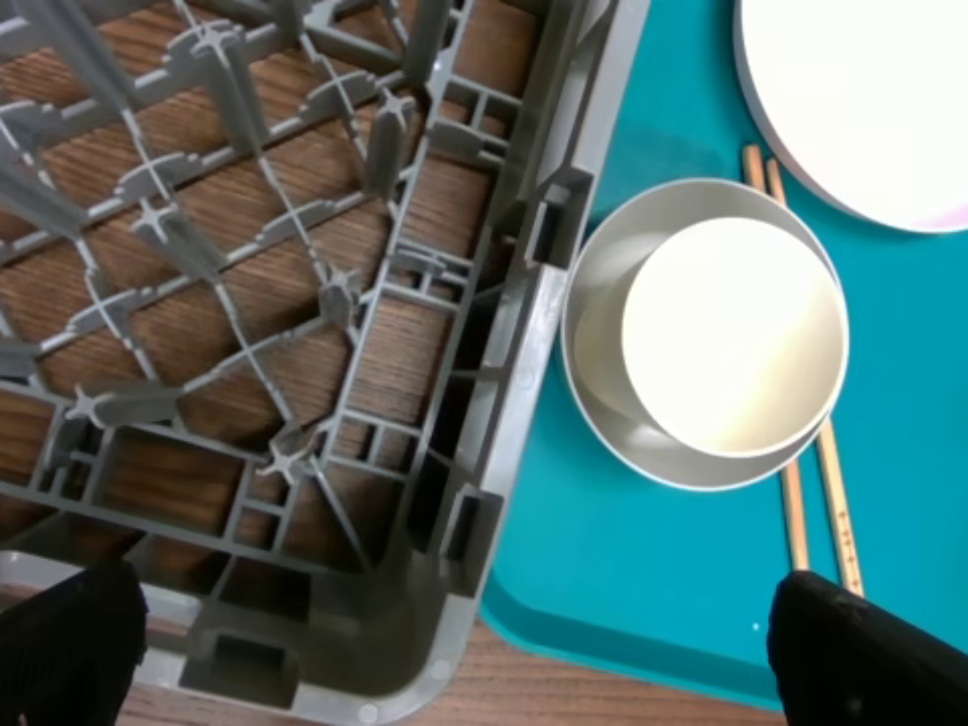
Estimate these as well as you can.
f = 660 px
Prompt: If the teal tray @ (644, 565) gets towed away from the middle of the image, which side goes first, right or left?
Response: right

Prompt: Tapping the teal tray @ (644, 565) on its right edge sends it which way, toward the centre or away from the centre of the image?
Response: toward the centre

